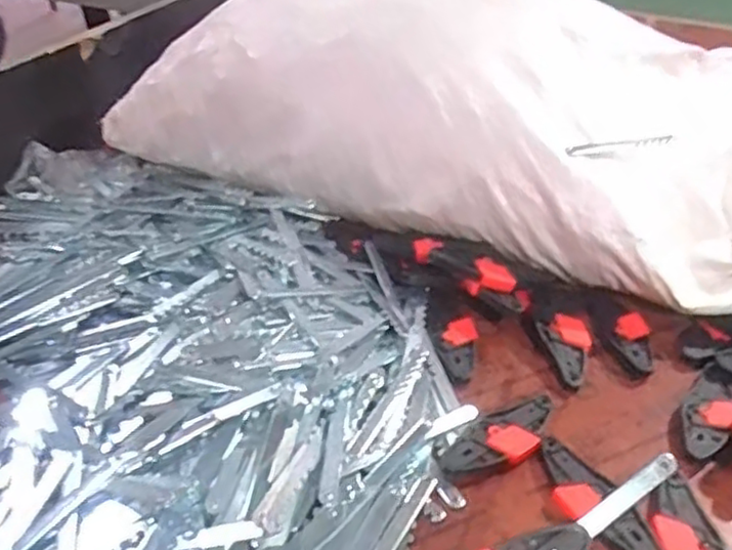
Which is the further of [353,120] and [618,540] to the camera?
[353,120]

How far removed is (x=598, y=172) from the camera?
0.68 m

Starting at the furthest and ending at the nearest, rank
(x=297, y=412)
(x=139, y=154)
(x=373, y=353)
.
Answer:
(x=139, y=154) → (x=373, y=353) → (x=297, y=412)

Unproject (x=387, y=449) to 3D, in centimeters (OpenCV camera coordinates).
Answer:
(1.7, 13.6, 54.8)

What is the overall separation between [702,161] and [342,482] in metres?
0.52

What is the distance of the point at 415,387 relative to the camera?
0.61 meters

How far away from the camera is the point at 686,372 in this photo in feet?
2.12

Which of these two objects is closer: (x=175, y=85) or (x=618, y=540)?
(x=618, y=540)

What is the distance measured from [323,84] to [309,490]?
1.390 feet

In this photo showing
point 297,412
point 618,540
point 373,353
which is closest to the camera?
point 618,540

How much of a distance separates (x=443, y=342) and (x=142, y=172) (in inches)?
17.19

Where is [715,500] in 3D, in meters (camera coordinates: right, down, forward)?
(0.272, 0.176, 0.532)

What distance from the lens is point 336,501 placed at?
0.51 m

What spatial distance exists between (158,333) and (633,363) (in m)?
0.43

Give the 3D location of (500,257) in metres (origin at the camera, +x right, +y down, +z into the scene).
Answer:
(0.136, -0.017, 0.708)

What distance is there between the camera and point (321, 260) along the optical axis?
741 millimetres

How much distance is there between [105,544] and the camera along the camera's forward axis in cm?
47.3

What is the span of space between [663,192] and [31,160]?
70.8 centimetres

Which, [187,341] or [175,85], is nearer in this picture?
[187,341]

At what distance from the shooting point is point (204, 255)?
0.71m

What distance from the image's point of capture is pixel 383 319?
0.67 meters

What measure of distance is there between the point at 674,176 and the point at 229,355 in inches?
18.82

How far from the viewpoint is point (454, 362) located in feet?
2.12
